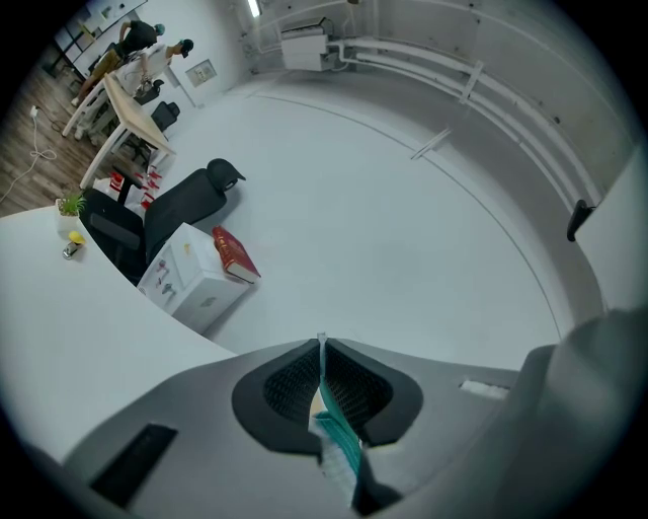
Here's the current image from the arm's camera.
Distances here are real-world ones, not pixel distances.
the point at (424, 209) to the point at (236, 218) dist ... 109.6 centimetres.
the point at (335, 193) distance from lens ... 81.4 centimetres.
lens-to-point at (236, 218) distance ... 85.7 centimetres.
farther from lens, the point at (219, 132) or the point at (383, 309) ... The point at (219, 132).
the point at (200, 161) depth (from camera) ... 117.4 centimetres.
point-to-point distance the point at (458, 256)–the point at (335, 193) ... 73.7 centimetres.
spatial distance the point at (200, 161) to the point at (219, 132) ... 57.6 centimetres.
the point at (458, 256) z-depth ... 63.3 centimetres.
